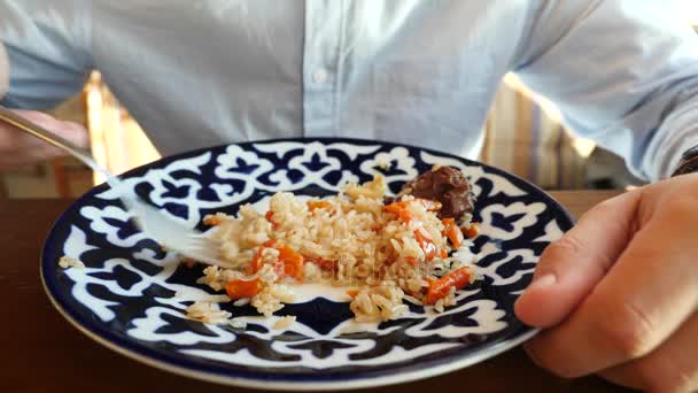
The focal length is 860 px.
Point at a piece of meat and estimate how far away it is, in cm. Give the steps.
Pixel: (443, 191)
Edge pixels: (412, 180), (472, 201)
Apparent span = sqrt((472 - 412)^2 + (201 - 180)^2) = 64 px
Actual span: about 3.7 cm
Distance from the camera = focal length * actual span / apparent span = 860 * 3.7 / 64 = 49.7 cm
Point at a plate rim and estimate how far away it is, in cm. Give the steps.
Pixel: (260, 377)
Edge pixels: (44, 290), (535, 331)
Apparent span = sqrt((535 - 44)^2 + (331 - 290)^2) = 493 px
Actual span: about 19.5 cm
Distance from the camera = focal length * actual span / apparent span = 860 * 19.5 / 493 = 34.0 cm
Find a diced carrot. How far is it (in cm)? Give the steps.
Pixel: (447, 284)
Edge pixels: (425, 299), (470, 270)
Apparent span = sqrt((470 - 425)^2 + (299 - 270)^2) = 54 px
Actual span: about 2.7 cm
Distance from the camera = focal length * actual span / apparent span = 860 * 2.7 / 54 = 43.0 cm
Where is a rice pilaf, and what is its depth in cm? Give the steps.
Pixel: (342, 252)
Edge pixels: (204, 270), (466, 247)
Apparent span = sqrt((466 - 204)^2 + (270 - 247)^2) = 263 px
Actual span: about 14.1 cm
Distance from the camera = focal length * actual span / apparent span = 860 * 14.1 / 263 = 46.1 cm
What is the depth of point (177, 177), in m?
0.529
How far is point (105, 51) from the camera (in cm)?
61.3
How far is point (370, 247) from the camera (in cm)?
47.3
